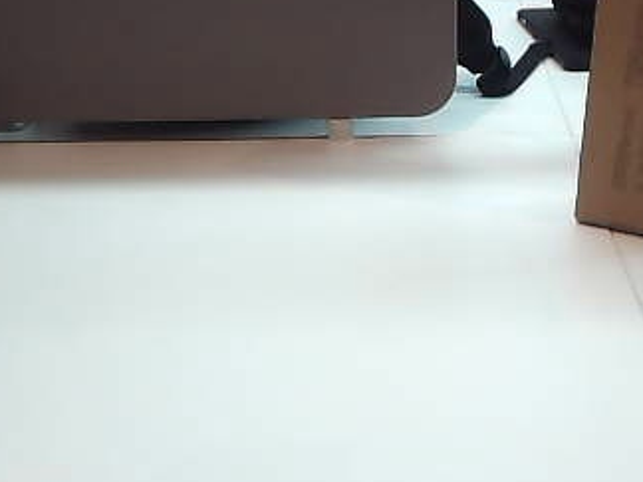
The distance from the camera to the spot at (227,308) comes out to 52.5 centimetres.
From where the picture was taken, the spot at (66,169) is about 76.1 centimetres away.
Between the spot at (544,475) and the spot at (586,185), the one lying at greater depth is the spot at (586,185).
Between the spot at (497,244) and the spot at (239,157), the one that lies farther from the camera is the spot at (239,157).
